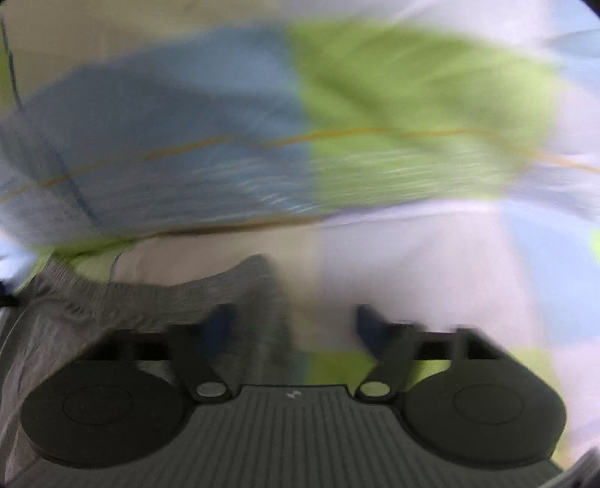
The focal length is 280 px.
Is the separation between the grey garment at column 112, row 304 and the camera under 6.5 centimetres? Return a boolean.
false
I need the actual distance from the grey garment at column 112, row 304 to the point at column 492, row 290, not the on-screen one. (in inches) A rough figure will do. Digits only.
10
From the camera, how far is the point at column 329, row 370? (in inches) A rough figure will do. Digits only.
5
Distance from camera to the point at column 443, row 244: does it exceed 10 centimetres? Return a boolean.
true
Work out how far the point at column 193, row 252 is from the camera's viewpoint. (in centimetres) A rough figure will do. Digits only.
20
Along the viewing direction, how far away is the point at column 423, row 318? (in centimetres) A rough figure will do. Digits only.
15
